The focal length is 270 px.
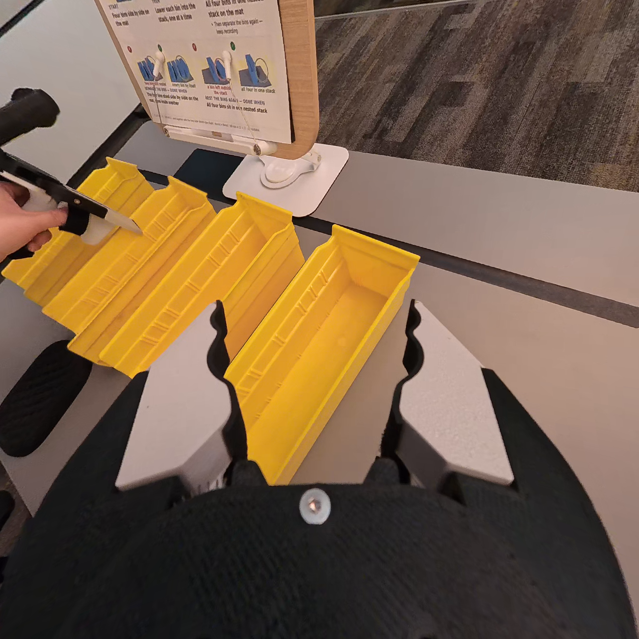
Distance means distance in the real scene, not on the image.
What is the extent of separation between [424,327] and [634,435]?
0.307 meters

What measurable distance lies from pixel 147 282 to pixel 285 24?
34.1 centimetres

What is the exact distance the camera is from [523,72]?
139.7 centimetres

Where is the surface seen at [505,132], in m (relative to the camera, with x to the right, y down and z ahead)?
(0.890, -0.895, 1.284)

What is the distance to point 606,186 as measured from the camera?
1.051m

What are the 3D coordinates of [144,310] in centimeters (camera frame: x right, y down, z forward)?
(-22.2, -1.1, 34.1)

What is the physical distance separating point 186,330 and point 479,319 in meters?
0.328

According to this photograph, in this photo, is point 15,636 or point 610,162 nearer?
point 15,636

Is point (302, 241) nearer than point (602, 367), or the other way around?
point (602, 367)

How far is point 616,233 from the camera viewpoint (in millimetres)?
318

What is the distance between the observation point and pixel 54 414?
431 millimetres

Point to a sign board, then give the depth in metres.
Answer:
(221, 69), 0.309 metres

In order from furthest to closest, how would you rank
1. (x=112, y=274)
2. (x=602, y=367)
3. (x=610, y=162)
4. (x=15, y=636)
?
(x=610, y=162) > (x=112, y=274) > (x=602, y=367) > (x=15, y=636)

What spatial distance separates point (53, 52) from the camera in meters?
1.952

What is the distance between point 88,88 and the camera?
2.160m

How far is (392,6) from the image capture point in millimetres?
2004

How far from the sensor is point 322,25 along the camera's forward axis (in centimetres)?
219.2

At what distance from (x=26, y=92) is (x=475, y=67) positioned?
2076 millimetres
